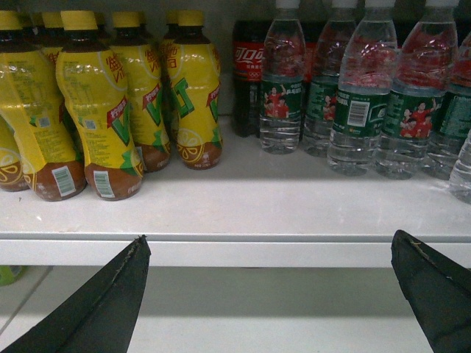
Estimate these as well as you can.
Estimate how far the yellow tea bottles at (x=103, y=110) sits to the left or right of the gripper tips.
Left 150 mm.

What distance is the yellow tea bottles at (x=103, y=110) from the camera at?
303 mm.

